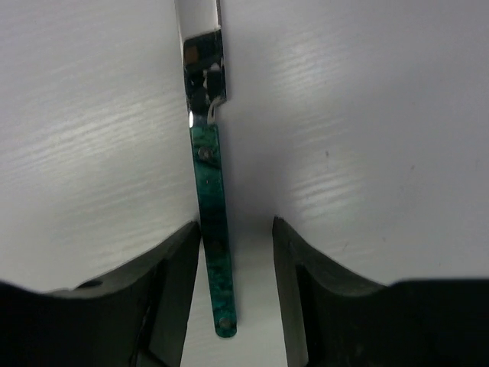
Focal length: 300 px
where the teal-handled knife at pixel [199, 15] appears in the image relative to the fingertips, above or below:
above
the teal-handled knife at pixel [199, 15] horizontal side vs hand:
left
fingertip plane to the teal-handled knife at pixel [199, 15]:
0.050 m
